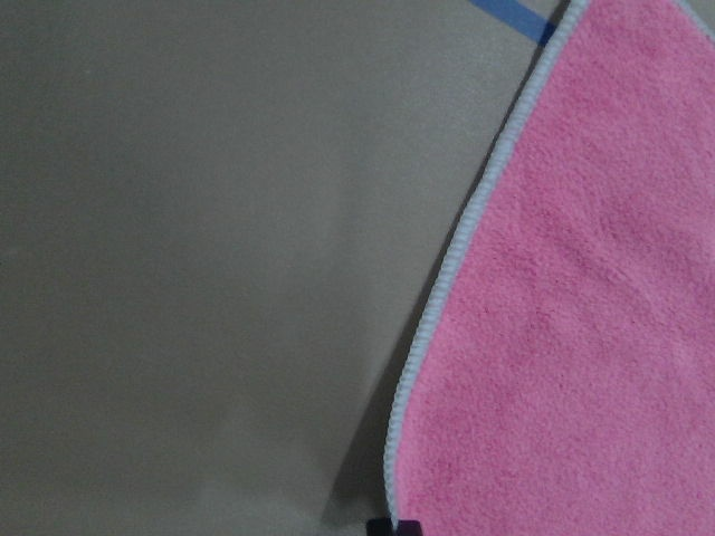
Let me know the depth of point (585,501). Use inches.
About 7.7 in
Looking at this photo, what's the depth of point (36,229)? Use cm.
About 14.6 cm
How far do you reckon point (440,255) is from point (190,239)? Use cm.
About 8.4 cm
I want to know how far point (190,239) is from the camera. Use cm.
About 15.8 cm
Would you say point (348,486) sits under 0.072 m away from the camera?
No
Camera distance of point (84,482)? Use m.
About 0.150 m
